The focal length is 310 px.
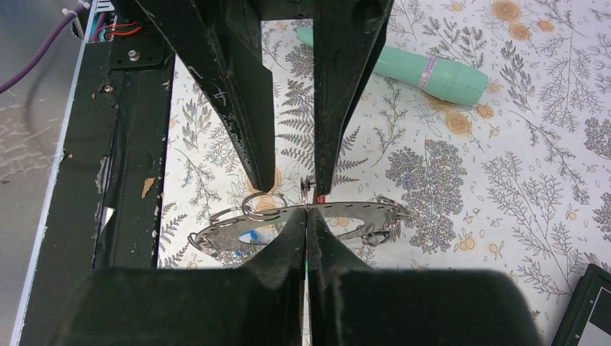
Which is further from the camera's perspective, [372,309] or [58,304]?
[58,304]

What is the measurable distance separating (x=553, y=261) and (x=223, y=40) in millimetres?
373

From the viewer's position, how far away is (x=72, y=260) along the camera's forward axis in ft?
1.05

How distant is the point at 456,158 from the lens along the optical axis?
35.5cm

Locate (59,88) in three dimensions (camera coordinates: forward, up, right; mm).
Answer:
(398, 114, -322)

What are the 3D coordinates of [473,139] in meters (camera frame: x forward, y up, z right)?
(0.364, 0.043, 0.194)

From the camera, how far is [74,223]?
33.4 centimetres

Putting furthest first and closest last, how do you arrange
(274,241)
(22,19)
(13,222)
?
(22,19) > (13,222) > (274,241)

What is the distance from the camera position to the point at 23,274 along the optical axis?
1.040ft

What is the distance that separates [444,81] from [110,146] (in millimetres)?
394

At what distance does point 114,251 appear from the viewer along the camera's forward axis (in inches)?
12.81

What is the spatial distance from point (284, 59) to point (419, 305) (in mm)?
416

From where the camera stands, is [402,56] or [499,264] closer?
[499,264]

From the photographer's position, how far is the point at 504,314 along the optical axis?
31 mm

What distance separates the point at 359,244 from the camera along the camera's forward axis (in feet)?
1.06

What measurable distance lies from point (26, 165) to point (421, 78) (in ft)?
1.55

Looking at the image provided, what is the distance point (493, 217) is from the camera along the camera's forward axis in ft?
1.08
